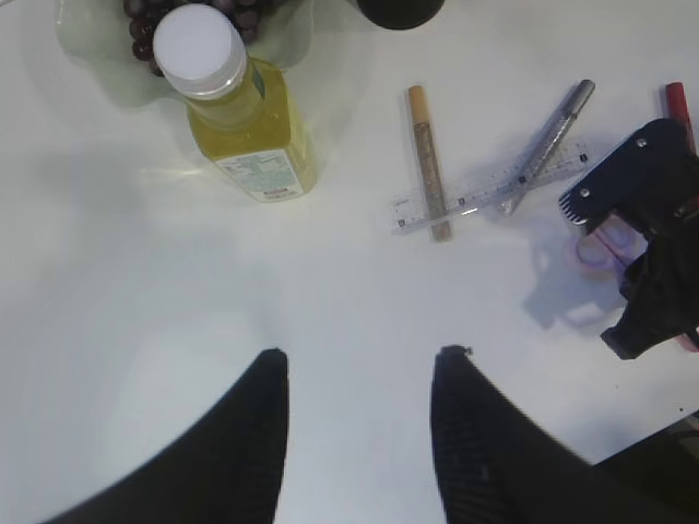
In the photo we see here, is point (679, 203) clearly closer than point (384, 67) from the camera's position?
Yes

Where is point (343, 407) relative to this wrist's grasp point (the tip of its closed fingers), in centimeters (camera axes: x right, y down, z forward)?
(-0.8, 9.5, 29.6)

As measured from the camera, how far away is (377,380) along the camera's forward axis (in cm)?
41.8

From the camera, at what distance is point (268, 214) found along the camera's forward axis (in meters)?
0.44

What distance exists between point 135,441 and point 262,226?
19.5cm

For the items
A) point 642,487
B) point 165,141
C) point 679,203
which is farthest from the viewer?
point 165,141

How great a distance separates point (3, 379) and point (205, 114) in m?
0.31

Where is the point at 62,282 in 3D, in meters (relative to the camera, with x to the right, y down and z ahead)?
(-0.236, 0.031, 0.445)

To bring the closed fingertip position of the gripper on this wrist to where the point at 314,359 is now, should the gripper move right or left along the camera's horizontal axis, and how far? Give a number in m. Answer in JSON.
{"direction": "left", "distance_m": 0.031}

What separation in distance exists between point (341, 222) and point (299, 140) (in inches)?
3.96

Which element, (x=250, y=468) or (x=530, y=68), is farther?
(x=530, y=68)

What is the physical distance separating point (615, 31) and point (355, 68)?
0.703ft

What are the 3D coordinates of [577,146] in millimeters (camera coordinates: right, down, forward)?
(181, -78, 431)

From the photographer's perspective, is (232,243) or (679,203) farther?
(232,243)

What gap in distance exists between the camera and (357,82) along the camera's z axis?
453mm

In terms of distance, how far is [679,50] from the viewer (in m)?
0.44

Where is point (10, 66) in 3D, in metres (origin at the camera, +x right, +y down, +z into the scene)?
(-0.299, -0.157, 0.477)

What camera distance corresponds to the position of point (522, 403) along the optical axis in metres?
0.41

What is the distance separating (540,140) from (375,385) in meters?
0.24

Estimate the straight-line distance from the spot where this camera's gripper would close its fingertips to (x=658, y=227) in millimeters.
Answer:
238

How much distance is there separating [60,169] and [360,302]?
0.28m

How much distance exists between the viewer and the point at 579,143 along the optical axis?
431mm

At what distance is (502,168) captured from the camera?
43.3 centimetres

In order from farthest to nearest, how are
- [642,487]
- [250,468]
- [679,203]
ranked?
[642,487]
[679,203]
[250,468]

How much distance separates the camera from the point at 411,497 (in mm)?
405

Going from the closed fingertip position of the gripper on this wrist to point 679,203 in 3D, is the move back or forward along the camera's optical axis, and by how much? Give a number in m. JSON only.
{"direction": "forward", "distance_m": 0.165}

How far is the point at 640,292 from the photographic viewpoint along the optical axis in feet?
0.99
